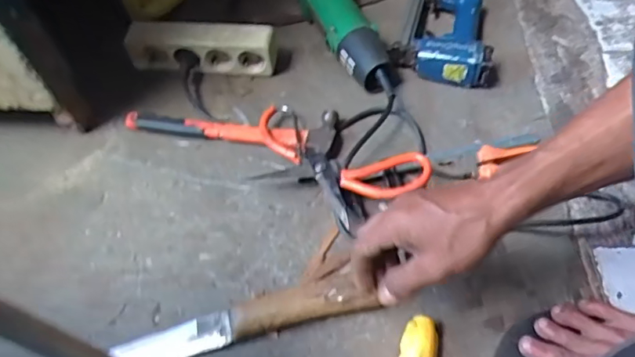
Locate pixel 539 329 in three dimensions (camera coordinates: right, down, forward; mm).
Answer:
(203, 138, 465)

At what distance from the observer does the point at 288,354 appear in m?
0.481

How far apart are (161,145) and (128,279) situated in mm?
177

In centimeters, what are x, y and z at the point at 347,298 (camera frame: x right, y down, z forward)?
(2.8, 11.4, 48.1)

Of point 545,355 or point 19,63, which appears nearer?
point 545,355

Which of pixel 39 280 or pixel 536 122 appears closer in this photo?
pixel 39 280

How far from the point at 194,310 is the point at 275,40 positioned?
0.387 metres

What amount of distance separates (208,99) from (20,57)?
0.217 metres

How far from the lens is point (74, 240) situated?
0.557 meters

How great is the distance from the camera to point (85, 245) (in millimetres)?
554

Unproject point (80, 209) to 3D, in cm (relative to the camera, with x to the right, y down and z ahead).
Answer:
(-27.4, 3.6, 58.9)

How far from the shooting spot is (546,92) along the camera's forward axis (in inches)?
26.45

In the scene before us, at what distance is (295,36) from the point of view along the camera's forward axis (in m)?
0.752

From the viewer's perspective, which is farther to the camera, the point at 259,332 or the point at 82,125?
the point at 82,125

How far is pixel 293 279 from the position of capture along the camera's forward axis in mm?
531

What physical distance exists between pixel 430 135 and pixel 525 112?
0.131m

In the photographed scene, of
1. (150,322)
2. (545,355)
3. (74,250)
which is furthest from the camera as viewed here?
(74,250)

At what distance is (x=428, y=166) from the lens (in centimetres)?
54.1

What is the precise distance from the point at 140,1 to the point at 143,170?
0.279 m

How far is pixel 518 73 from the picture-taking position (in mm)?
692

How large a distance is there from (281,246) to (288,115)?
18.0 centimetres

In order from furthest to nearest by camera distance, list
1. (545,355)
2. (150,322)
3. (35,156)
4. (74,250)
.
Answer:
1. (35,156)
2. (74,250)
3. (150,322)
4. (545,355)

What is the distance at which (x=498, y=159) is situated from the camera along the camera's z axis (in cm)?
58.2
